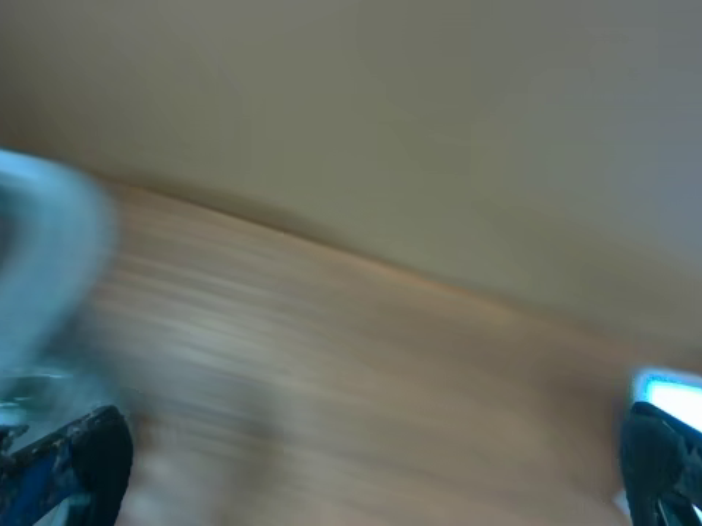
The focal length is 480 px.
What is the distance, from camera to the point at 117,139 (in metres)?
0.593

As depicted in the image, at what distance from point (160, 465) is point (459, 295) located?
0.372m

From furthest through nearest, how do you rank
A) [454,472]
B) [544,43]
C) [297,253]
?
1. [297,253]
2. [454,472]
3. [544,43]

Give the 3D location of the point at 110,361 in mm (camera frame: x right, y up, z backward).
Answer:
(-252, -104, -511)

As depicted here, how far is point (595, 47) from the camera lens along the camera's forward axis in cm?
33.6

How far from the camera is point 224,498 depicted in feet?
1.436

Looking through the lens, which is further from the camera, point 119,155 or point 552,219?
point 119,155

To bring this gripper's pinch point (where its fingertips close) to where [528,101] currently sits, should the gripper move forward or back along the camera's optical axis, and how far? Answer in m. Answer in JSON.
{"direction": "forward", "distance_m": 0.290}

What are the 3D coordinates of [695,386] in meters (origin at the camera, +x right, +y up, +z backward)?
(0.332, -0.119, -0.434)

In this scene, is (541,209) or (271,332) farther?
(271,332)

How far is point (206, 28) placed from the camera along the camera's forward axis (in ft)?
1.417

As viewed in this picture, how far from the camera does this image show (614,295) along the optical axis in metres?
0.528

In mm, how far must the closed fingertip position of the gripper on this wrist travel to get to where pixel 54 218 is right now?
313

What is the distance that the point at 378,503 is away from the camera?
17.40 inches

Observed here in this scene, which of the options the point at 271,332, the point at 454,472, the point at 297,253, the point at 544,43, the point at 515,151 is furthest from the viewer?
the point at 297,253

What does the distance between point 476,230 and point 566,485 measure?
0.277 metres

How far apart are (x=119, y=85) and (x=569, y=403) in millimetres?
600

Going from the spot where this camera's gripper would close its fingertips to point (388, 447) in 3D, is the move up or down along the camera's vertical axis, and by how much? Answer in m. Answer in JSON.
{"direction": "down", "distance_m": 0.151}

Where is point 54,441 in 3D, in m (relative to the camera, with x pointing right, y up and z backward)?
(-0.048, -0.029, -0.080)

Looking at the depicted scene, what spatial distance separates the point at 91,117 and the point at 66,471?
1.969 ft

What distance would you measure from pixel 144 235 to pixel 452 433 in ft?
1.441

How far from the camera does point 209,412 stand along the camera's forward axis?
19.08 inches

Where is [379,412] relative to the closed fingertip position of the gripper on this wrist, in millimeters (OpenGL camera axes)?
(25, -122, -398)

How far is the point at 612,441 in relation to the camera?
486mm

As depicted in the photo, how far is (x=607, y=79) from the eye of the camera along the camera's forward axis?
35.1 centimetres

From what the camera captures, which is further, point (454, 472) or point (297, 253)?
point (297, 253)

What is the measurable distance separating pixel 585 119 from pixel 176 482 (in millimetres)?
483
